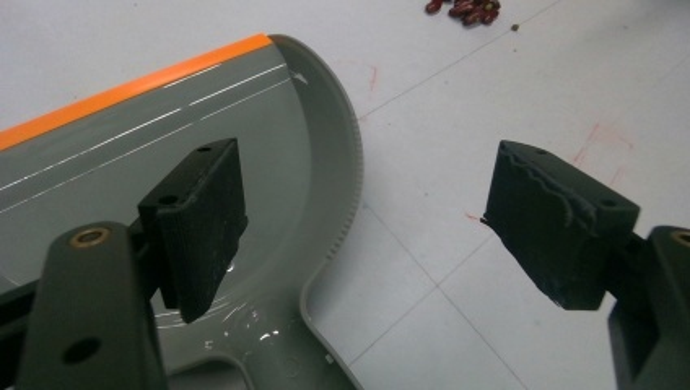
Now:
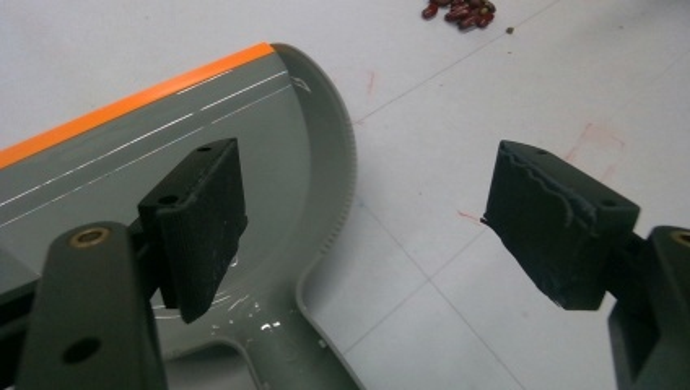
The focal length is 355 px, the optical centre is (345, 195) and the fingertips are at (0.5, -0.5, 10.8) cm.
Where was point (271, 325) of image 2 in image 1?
[270, 334]
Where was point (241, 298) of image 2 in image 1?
[238, 306]
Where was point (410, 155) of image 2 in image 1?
[415, 154]
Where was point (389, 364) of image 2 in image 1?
[397, 377]
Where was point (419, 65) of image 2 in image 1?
[423, 62]
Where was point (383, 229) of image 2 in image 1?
[388, 232]
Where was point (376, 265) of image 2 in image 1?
[382, 270]
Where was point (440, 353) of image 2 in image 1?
[450, 364]
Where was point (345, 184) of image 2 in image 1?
[351, 184]
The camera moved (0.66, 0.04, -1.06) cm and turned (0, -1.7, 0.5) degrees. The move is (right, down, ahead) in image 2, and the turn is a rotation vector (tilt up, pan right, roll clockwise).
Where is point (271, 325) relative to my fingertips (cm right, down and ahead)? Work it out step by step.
Match in image 1: (270, 334)
Lens distortion: small
With the camera's turn undone = (270, 334) rotated by (0, 1.7, -0.5) degrees = (282, 334)
Parallax in x = 282 − 271 = 11 px
Pixels from centre = 282 − 345 = -63 px
Depth = (focal length × move right − pixels from centre × move ahead) / parallax = (355 × 0.66 − (-63) × (-1.06)) / 11 = (234.3 − 66.78) / 11 = 167.52 / 11 = 15.2 cm
Right of the camera = (x − centre x) × depth / focal length = (271 − 345) × 15.2 / 355 = -3.2 cm
Down from the camera = (y − centre y) × depth / focal length = (325 − 195) × 15.2 / 355 = 5.6 cm
From the fingertips = (right, down, depth) − fingertips = (-3.2, 5.6, 15.2) − (0.5, -0.5, 10.8) = (-3.7, 6.1, 4.4) cm
Would the fingertips close on that exact spot? no
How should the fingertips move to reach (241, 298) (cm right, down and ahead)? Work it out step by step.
Match in image 1: (238, 306)
Lens distortion: small
With the camera's turn undone = (238, 306) rotated by (0, 1.7, -0.5) degrees = (250, 306)
Parallax in x = 250 − 241 = 9 px, too small to triangulate
Estimated depth ≈ 15.7 cm
Right of the camera = (x − centre x) × depth / focal length = (241 − 345) × 15.7 / 355 = -4.6 cm
Down from the camera = (y − centre y) × depth / focal length = (298 − 195) × 15.7 / 355 = 4.6 cm
From the fingertips = (right, down, depth) − fingertips = (-4.6, 4.6, 15.7) − (0.5, -0.5, 10.8) = (-5.1, 5.1, 4.9) cm
Would the fingertips close on that exact spot? no
